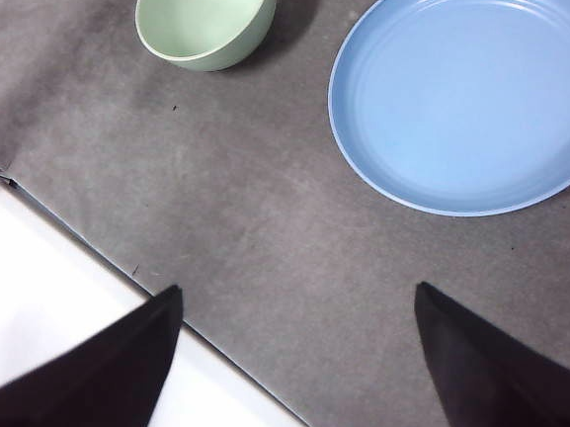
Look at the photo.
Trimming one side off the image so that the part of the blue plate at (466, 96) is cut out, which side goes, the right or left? Right
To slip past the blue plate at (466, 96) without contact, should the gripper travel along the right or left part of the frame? Left
